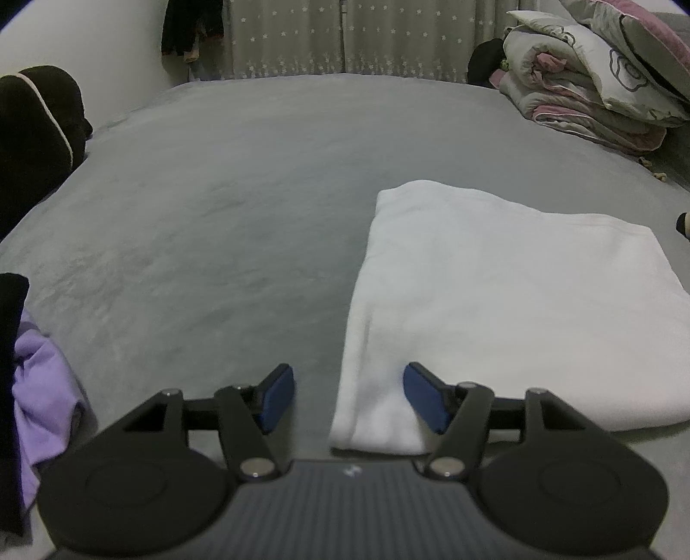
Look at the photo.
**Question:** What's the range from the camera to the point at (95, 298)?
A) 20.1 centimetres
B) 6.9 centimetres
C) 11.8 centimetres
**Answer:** A) 20.1 centimetres

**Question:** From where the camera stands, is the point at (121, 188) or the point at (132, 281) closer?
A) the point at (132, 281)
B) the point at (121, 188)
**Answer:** A) the point at (132, 281)

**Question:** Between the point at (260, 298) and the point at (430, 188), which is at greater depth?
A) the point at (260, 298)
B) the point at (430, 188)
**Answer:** B) the point at (430, 188)

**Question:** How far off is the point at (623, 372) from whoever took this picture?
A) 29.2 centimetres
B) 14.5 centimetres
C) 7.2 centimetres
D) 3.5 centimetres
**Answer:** B) 14.5 centimetres

